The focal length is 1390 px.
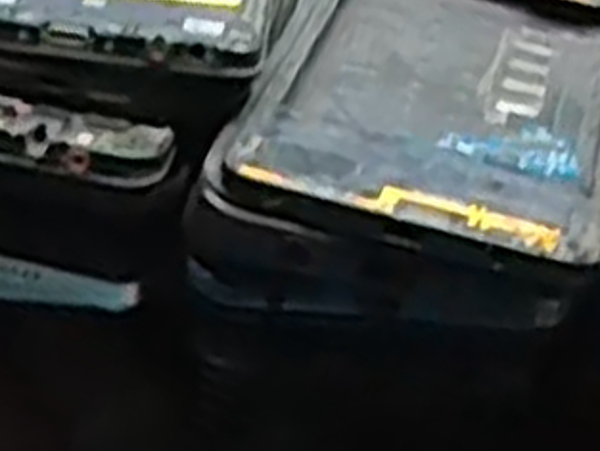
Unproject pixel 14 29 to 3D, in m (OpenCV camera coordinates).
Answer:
(-0.053, -0.037, 0.266)

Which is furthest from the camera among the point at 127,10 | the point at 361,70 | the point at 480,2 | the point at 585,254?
the point at 480,2

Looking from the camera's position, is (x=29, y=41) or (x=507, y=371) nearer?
(x=29, y=41)

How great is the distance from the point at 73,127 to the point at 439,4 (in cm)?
11.1

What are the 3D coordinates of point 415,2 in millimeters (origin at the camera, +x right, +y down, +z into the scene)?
(28, -54, 336)

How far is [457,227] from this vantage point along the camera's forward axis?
250mm

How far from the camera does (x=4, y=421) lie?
1.378ft

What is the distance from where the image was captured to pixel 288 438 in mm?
397

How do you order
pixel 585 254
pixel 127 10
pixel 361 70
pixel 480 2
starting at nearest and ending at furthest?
1. pixel 585 254
2. pixel 127 10
3. pixel 361 70
4. pixel 480 2

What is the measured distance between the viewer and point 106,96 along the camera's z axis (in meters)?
0.275

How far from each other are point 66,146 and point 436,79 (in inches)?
3.45

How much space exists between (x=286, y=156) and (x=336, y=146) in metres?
0.011

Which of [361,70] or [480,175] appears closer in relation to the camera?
[480,175]

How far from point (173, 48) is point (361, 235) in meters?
0.051

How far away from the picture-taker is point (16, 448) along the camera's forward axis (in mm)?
403

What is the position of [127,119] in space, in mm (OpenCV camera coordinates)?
(-33, -21, 274)

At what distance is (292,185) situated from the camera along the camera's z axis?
254 millimetres

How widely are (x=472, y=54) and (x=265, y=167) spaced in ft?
0.266

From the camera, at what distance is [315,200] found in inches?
9.95

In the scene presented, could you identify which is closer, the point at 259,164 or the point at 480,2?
the point at 259,164

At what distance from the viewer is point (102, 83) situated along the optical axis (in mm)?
274

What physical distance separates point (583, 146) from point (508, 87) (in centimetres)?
2.9

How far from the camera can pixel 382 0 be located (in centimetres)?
33.3
